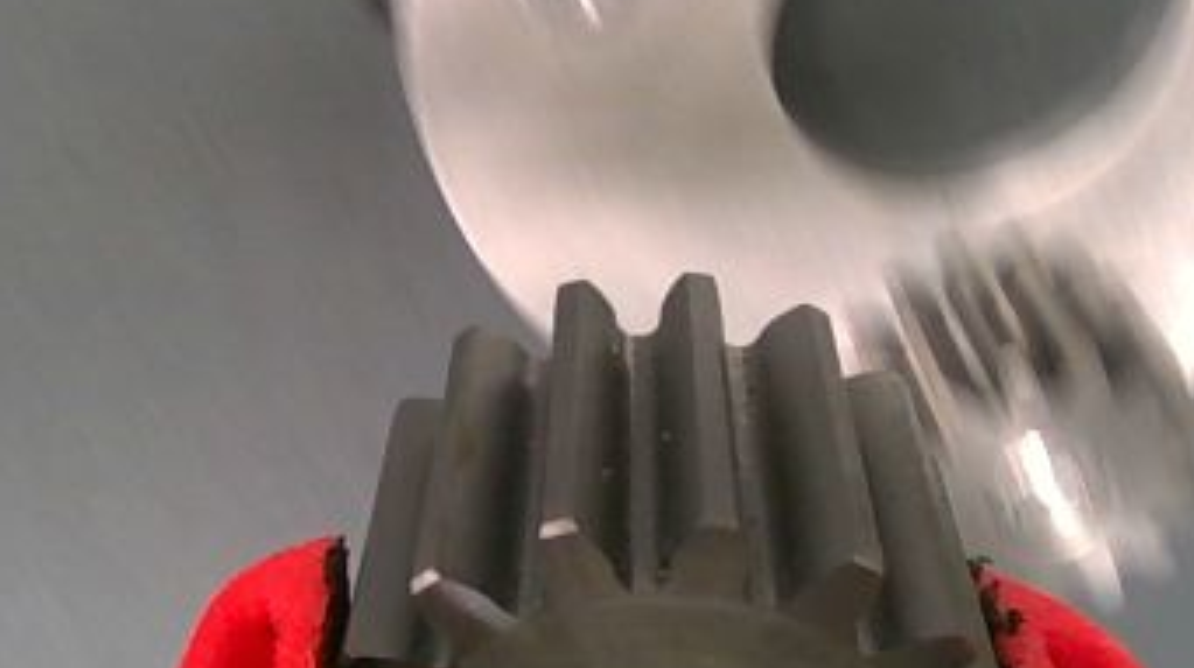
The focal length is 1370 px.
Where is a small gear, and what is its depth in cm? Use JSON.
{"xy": [667, 652], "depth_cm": 7.8}
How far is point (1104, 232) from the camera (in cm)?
18.7
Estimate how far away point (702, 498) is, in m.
0.077
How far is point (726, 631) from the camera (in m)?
0.077
